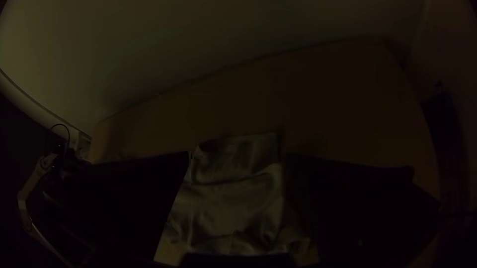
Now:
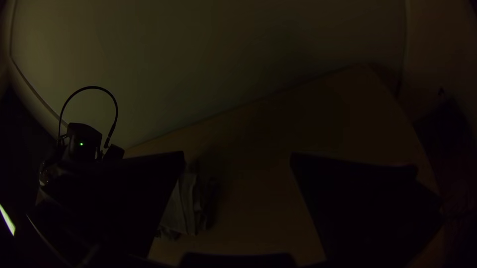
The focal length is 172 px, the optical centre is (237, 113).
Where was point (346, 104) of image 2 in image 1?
[357, 84]
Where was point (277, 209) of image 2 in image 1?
[263, 216]
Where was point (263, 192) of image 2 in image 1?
[245, 193]
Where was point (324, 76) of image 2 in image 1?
[328, 44]
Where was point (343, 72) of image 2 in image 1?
[352, 43]
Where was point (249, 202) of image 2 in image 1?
[228, 203]
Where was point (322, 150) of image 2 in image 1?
[324, 143]
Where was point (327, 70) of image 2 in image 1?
[332, 37]
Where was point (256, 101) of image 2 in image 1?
[238, 67]
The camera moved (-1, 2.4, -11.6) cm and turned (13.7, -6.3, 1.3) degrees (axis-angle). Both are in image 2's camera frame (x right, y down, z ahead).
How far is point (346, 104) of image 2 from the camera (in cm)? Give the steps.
In image 1: (357, 84)
Lens distortion: too large to triangulate
Depth by eye ≈ 37.2 cm
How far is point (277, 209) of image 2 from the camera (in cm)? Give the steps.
In image 1: (263, 216)
Lens distortion: too large to triangulate
Depth by eye ≈ 30.7 cm
